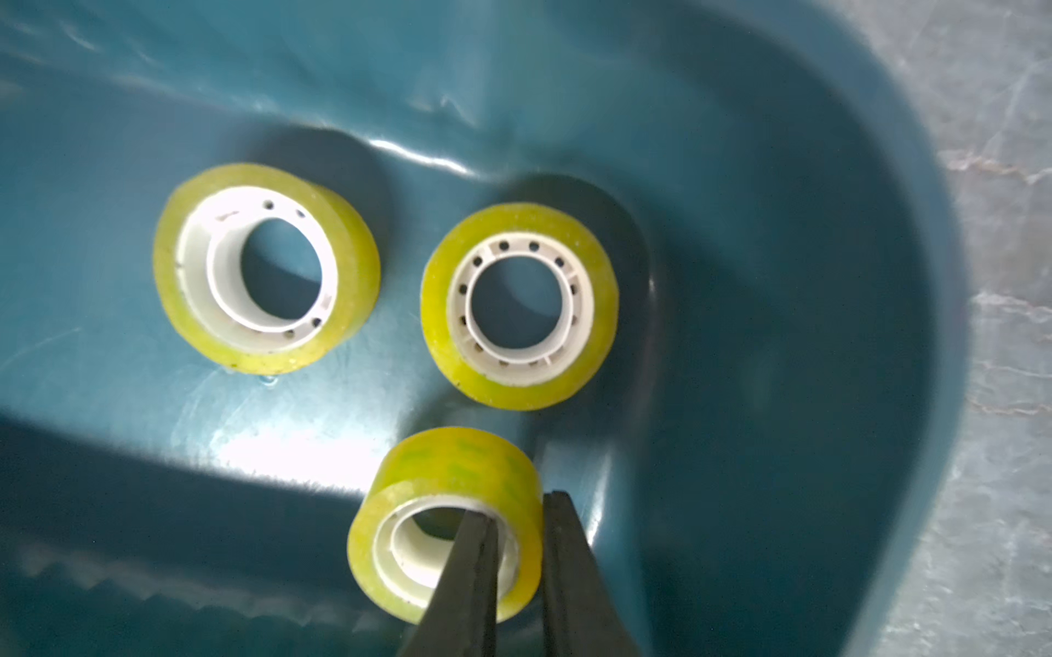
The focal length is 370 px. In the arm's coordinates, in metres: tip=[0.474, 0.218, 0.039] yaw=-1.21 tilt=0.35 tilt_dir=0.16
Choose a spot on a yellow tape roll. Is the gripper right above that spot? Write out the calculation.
Yellow tape roll: pixel (232, 197)
Going straight down, the gripper lands at: (520, 529)
Error right in the picture: about -0.067 m
Error up in the picture: about 0.077 m
Picture right, in the arm's axes = (cos(yaw), sin(yaw)) = (cos(-1.21), sin(-1.21)) = (0.353, -0.936)
Picture up, in the arm's axes = (-sin(yaw), cos(yaw)) = (0.936, 0.353)
Move = error right * picture right + error up * picture up = -0.067 * (0.353, -0.936) + 0.077 * (0.936, 0.353) = (0.048, 0.090) m
Target = tip + move = (0.474, 0.218) + (0.048, 0.090) = (0.522, 0.308) m
Length of the move = sqrt(0.048^2 + 0.090^2) = 0.102 m
Lined up (within 0.02 m)? 0.102 >= 0.02, so no
